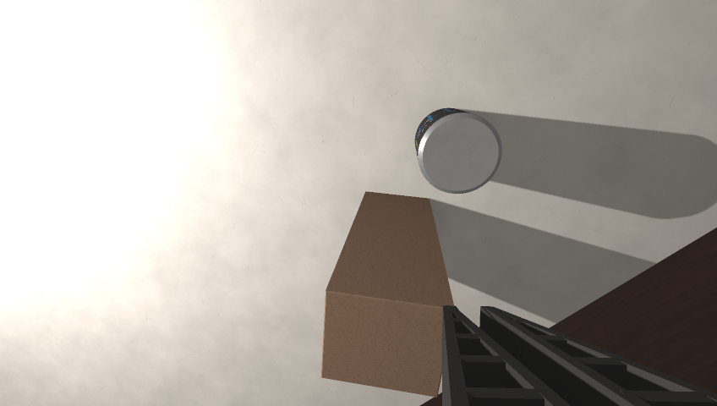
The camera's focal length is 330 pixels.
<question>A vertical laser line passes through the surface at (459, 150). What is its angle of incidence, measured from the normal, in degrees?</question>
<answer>About 0°.</answer>
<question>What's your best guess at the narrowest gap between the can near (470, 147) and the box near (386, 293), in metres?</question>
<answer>About 0.039 metres.</answer>
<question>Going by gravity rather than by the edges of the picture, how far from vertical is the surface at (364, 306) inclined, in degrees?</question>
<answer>About 90°.</answer>
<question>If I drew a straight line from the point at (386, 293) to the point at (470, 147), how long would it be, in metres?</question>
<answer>About 0.156 metres.</answer>
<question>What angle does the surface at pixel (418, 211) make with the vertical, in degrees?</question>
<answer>About 0°.</answer>
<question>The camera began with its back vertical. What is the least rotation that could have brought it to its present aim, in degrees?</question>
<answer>About 70°.</answer>
